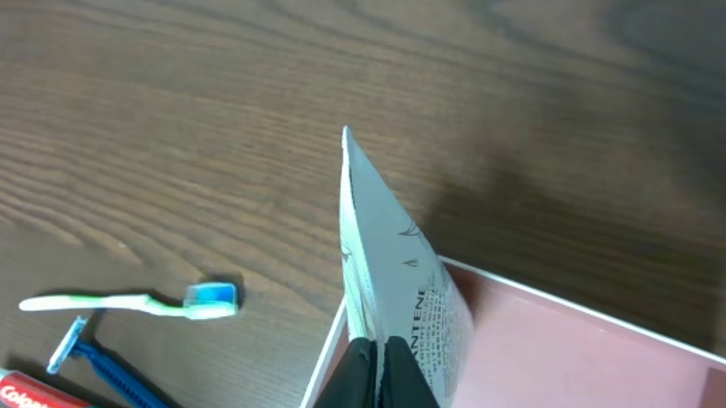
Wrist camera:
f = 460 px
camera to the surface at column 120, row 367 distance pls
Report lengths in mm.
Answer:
342mm
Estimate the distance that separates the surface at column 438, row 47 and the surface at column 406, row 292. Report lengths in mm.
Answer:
262mm
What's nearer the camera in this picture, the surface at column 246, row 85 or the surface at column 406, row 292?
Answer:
the surface at column 406, row 292
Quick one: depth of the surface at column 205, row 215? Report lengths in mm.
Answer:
352mm
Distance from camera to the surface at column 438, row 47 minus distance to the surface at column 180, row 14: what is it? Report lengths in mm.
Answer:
-67mm
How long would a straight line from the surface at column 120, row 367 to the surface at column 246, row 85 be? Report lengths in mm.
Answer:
234mm
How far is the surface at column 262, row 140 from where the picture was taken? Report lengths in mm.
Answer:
352mm
